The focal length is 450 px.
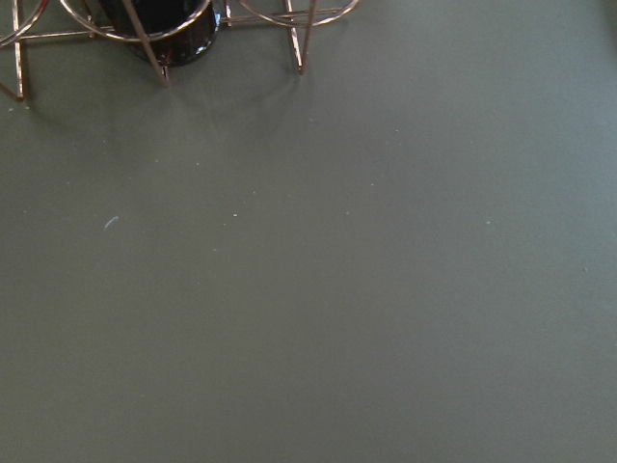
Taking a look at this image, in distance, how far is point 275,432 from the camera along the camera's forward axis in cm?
27.3

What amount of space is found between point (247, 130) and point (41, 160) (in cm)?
13.0

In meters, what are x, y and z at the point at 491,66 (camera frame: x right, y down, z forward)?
(0.132, -0.121, 0.324)

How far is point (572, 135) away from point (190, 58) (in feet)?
0.891

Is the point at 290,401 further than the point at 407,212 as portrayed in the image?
No

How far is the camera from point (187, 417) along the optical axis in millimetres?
269

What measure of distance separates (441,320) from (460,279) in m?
0.031

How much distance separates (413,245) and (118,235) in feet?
0.620

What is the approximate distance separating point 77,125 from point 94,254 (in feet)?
0.275

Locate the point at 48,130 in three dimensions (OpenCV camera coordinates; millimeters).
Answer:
(-165, -66, 284)

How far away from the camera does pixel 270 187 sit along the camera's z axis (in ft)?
0.964

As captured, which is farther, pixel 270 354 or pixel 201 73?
pixel 201 73

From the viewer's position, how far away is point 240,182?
292mm

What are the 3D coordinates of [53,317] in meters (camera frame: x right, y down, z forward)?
(-0.153, 0.050, 0.268)

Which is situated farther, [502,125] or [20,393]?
[502,125]

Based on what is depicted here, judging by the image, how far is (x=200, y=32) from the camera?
26.7 cm

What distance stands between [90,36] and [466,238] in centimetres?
28.3

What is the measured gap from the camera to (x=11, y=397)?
0.260m

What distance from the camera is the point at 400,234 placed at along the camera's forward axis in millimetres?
298

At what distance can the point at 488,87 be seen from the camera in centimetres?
32.1

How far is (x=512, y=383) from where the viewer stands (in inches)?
11.50
